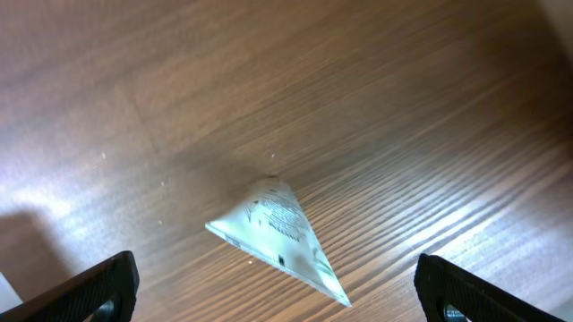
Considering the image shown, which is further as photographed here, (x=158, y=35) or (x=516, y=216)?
(x=516, y=216)

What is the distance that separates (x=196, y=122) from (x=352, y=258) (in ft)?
0.81

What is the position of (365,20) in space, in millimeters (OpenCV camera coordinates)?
(98, -167, 344)

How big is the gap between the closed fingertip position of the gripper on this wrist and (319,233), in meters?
0.26

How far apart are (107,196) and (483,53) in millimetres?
481

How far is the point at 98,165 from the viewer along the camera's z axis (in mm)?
330

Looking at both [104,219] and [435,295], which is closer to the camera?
[435,295]

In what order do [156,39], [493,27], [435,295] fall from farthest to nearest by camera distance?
[493,27], [156,39], [435,295]

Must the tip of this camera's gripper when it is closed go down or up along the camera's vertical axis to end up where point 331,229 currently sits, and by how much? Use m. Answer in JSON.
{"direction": "down", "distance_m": 0.048}

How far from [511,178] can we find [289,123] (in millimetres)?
286

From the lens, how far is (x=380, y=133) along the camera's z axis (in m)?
0.35

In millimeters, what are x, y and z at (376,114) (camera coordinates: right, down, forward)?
(111, -54, 347)

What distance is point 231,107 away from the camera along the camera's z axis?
0.34m

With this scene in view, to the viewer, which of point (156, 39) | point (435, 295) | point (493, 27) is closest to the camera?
point (435, 295)

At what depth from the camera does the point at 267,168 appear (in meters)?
0.34

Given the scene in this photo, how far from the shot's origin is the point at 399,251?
1.159 ft

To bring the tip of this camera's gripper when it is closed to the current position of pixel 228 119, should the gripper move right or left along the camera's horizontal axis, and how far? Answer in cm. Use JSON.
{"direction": "left", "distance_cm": 6.4}

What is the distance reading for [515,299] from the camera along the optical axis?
0.06 m

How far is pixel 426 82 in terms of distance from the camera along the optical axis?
350 mm

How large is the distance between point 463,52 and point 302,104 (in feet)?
0.69

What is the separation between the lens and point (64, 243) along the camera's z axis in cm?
33.0

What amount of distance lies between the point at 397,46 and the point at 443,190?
0.18 m

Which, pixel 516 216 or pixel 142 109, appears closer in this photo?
pixel 142 109

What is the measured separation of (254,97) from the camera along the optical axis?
339mm

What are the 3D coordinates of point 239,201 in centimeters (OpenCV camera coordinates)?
(-5.2, 4.8, 34.0)

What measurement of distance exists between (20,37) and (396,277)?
1.699ft

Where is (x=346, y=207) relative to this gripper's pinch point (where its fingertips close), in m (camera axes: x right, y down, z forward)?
(0.075, 0.022, 0.253)
